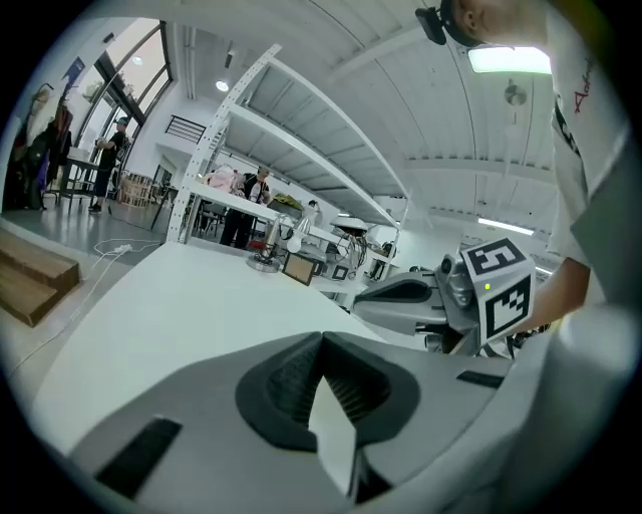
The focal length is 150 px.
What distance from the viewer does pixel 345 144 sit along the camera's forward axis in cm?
114.3

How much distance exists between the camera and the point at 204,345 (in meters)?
0.174

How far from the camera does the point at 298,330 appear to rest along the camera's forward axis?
1.024ft

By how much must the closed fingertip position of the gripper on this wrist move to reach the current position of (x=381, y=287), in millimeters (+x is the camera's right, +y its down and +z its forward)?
(73, -11, 77)

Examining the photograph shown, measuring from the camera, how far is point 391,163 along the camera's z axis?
2.196 meters

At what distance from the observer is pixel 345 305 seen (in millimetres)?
2202

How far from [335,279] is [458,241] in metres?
4.828

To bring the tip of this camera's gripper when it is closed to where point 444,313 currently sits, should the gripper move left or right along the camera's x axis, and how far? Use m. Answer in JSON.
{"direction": "right", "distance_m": 0.111}

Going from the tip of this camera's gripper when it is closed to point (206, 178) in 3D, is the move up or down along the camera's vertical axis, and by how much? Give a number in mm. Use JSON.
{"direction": "up", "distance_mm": 480}

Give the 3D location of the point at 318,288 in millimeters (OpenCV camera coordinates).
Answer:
(-8, 255, 1141)

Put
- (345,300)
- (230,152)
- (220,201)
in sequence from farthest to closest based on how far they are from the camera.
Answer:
(345,300) > (230,152) > (220,201)

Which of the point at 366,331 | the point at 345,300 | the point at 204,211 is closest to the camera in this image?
the point at 366,331

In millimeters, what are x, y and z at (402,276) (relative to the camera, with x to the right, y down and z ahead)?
(113, 29, 190)

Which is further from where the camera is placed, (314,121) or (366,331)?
(314,121)

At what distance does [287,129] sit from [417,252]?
505.9 centimetres

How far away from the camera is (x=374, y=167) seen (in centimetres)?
133.6

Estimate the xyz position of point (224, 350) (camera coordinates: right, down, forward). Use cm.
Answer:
(-14.5, 14.5, 18.5)

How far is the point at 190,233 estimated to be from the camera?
37.28 inches

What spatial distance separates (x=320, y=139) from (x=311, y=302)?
140.4 centimetres

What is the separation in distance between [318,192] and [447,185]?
284.9cm

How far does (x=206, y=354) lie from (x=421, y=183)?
3903 mm

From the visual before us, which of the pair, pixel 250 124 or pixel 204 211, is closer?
pixel 250 124

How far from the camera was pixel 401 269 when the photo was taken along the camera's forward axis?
482.0 cm

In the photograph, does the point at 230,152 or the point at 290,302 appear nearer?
the point at 290,302

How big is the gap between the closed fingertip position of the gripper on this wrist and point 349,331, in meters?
0.309

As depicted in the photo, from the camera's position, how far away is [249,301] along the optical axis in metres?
0.355

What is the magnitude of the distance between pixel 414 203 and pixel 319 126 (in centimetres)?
308.8
